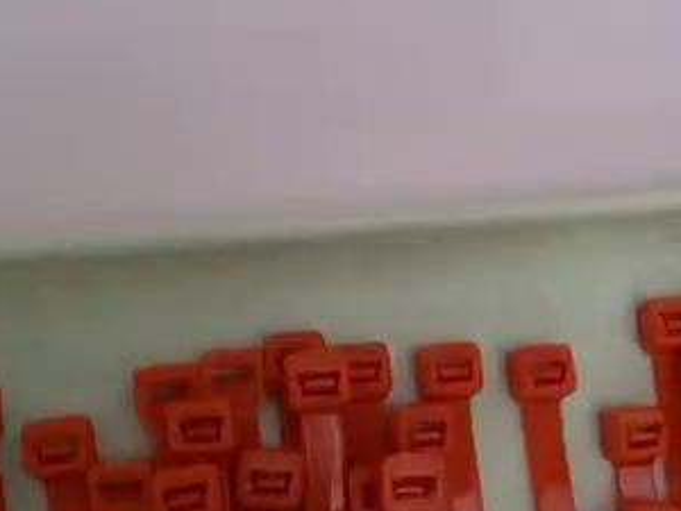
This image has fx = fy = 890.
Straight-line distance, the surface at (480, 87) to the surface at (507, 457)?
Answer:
2.4 inches.
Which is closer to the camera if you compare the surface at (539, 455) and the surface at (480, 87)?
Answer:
The surface at (539, 455).
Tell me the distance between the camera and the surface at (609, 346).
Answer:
5.4 inches.
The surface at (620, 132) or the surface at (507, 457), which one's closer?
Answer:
The surface at (507, 457).
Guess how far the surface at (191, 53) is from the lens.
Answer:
5.9 inches.
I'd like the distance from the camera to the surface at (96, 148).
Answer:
5.6 inches.
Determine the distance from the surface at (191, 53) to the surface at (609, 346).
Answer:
3.2 inches.
